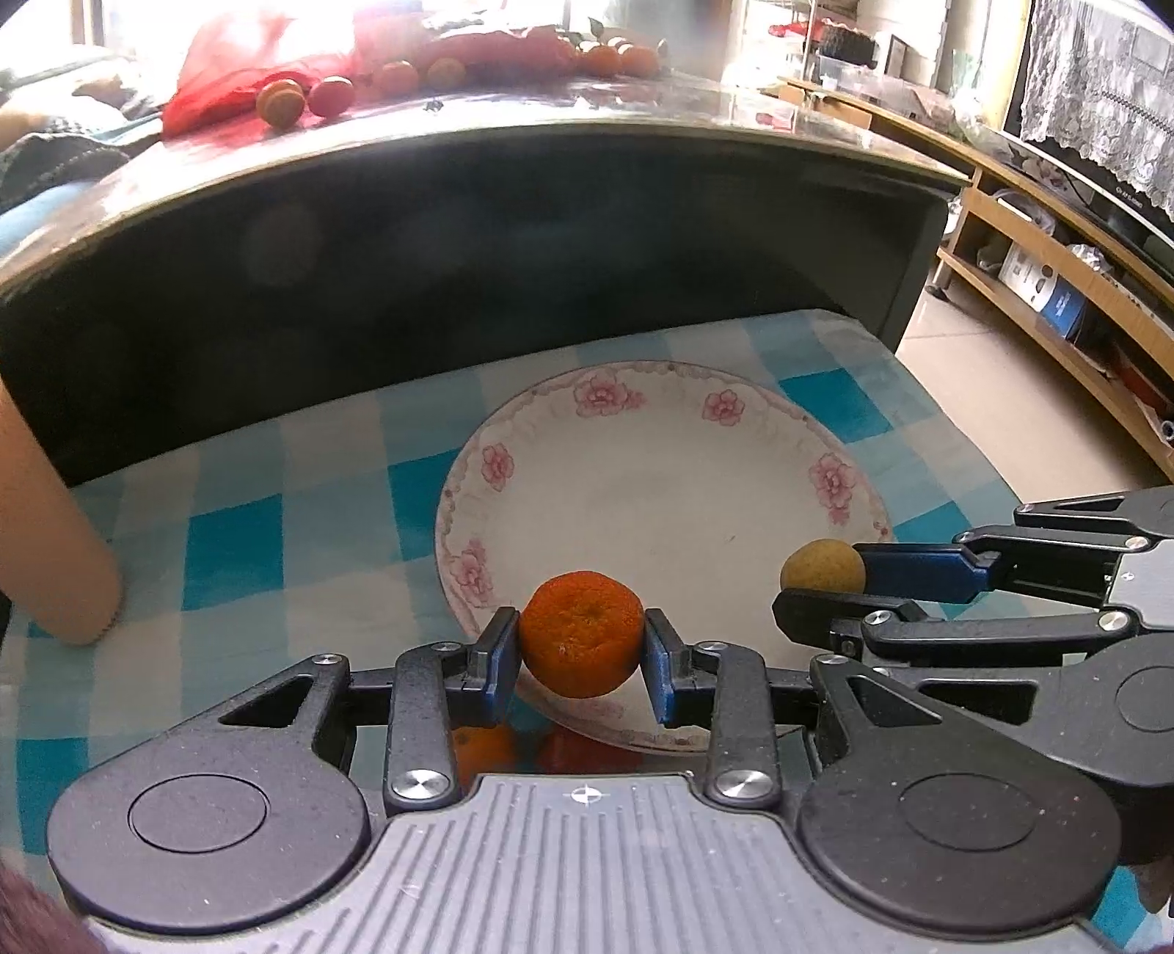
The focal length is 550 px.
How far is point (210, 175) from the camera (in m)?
0.162
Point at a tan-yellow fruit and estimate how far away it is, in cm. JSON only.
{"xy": [821, 565], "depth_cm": 15.9}
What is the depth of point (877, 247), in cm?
31.8
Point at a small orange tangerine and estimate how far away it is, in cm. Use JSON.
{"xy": [580, 632], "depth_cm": 13.0}
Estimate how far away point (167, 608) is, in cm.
19.3
